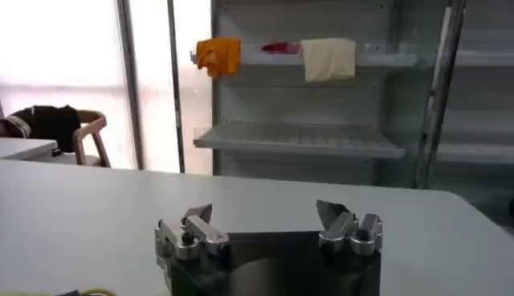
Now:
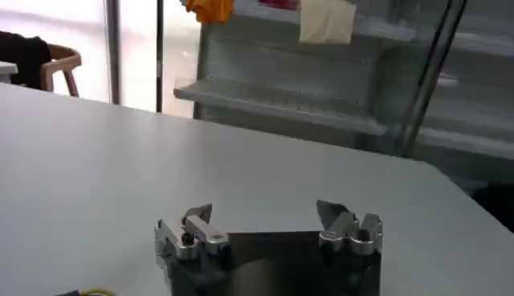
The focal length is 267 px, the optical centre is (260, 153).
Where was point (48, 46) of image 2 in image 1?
[77, 113]
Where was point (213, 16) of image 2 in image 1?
[222, 69]
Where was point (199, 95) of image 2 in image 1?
[217, 142]
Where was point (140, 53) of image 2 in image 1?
[158, 106]
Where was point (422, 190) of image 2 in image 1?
[449, 226]
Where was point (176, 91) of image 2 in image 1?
[195, 141]
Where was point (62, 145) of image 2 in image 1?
[106, 224]
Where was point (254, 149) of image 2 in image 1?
[278, 201]
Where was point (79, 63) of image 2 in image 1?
[105, 124]
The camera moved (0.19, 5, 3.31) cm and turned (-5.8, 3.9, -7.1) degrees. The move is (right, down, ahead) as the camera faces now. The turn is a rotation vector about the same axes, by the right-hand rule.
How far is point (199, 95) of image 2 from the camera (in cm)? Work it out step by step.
Same point in image 1: (217, 142)
Lens distortion: small
Corrected for the turn = (217, 142) rotated by (5.8, -3.9, 7.1) degrees = (201, 108)
Shift in y = 108 − 95 = 13 px
Pixels from centre = 108 − 153 = -45 px
Depth = (focal length × move down − pixels from centre × move ahead) / shift = (267 × 5 − (-45) × 3.31) / 13 = (1335 − (-148.95)) / 13 = 1483.95 / 13 = 114.2 cm
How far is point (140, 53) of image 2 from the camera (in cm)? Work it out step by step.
Same point in image 1: (158, 106)
Lens distortion: small
Corrected for the turn = (158, 106) rotated by (5.8, -3.9, 7.1) degrees = (142, 62)
Shift in y = 62 − 53 = 9 px, too small to triangulate
Depth by eye ≈ 173.2 cm
